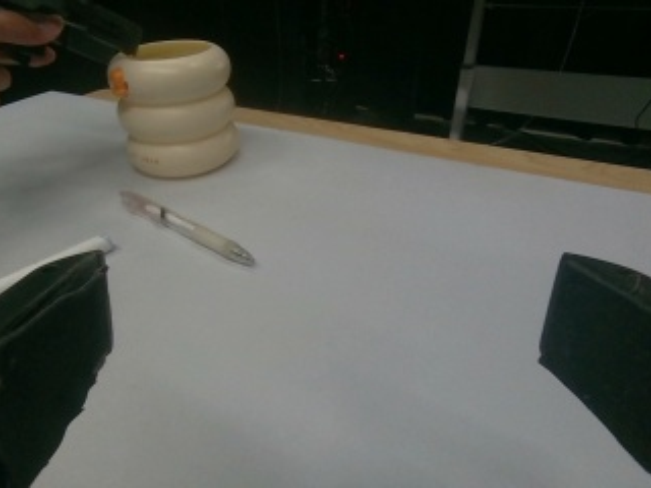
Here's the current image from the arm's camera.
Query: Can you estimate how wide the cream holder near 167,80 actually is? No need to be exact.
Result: 94 millimeters
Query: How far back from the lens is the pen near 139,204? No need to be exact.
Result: 341 millimeters
